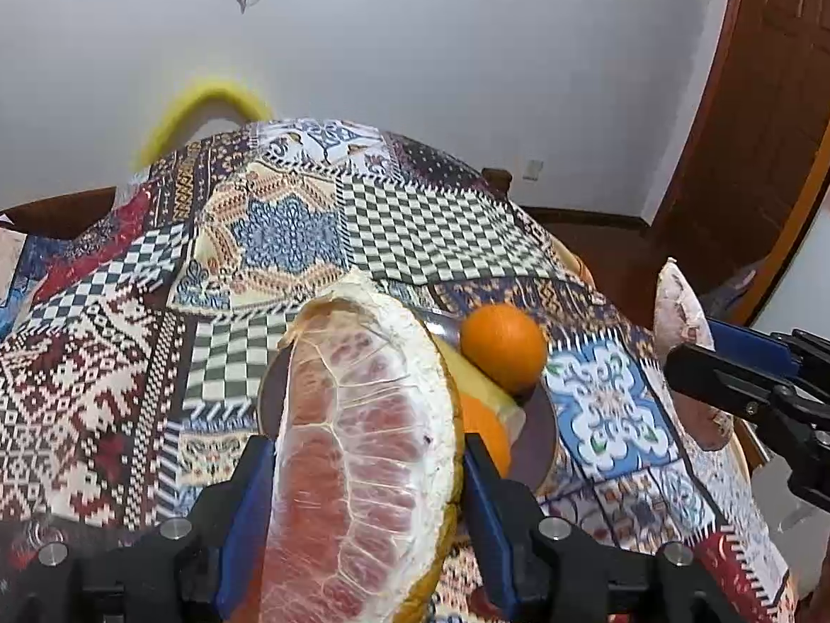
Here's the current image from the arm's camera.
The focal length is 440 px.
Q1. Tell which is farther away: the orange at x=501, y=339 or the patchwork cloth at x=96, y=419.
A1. Comparing the patchwork cloth at x=96, y=419 and the orange at x=501, y=339, the more distant object is the orange.

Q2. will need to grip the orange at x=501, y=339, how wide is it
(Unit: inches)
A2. The true width of the orange at x=501, y=339 is 2.4 in.

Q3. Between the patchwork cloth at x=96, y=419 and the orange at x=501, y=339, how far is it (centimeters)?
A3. Between the orange at x=501, y=339 and the patchwork cloth at x=96, y=419, the distance is 25.3 cm.

